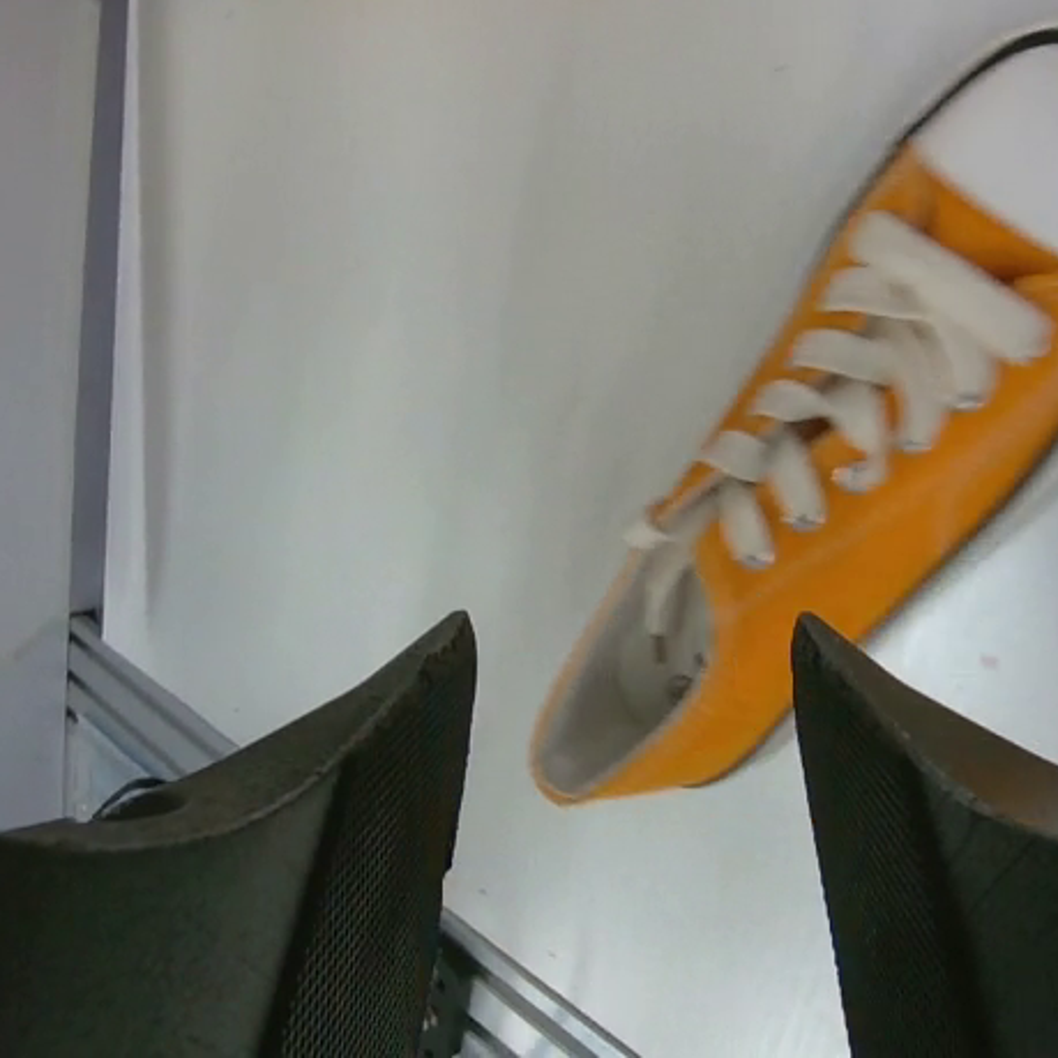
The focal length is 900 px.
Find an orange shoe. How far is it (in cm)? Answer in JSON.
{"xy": [971, 342], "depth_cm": 20.8}
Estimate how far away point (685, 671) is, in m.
0.27
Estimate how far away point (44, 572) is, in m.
0.58
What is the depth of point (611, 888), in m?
0.35
